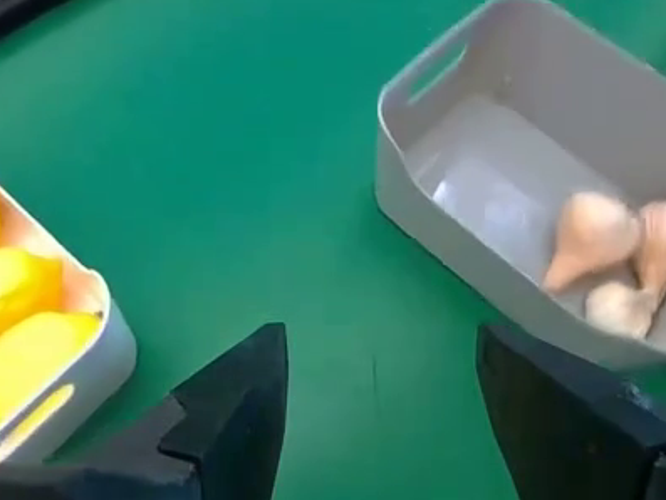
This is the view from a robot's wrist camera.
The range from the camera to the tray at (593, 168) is 36.5 centimeters.
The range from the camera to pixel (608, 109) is 33.1 centimeters.
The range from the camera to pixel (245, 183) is 34.6 centimeters.
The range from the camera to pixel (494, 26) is 32.5 centimeters.
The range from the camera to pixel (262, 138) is 36.1 centimeters.
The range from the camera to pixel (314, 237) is 33.4 centimeters.
